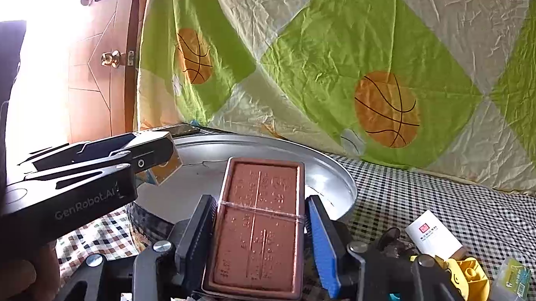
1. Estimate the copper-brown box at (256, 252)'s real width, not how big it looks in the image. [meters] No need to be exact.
0.04 meters
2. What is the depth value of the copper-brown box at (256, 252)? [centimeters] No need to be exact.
9 centimeters
